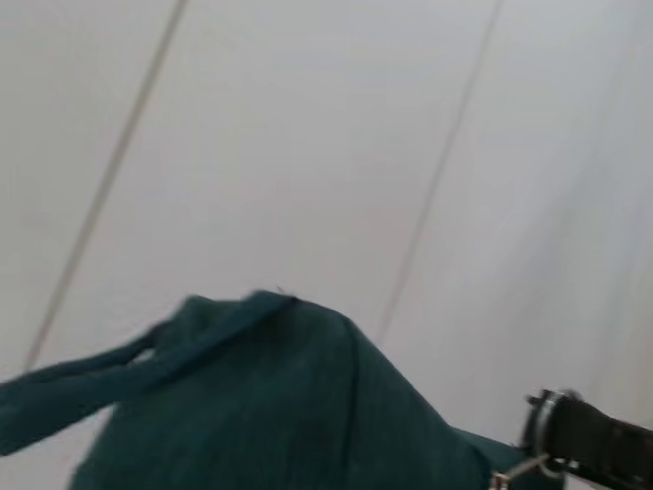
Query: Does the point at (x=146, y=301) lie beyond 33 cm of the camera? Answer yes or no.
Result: yes
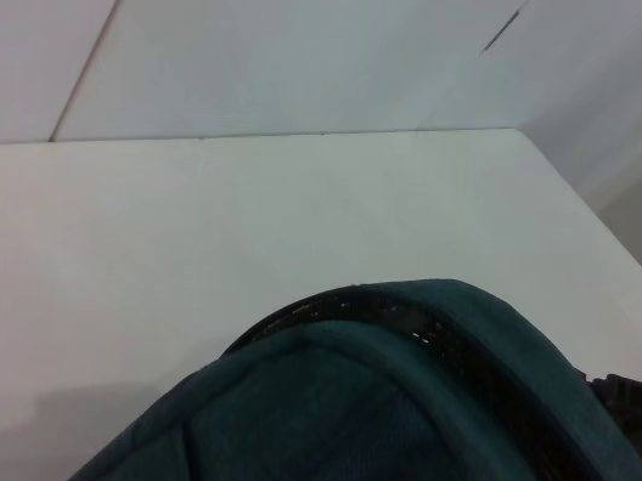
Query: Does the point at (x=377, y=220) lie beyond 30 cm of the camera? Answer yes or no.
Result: yes
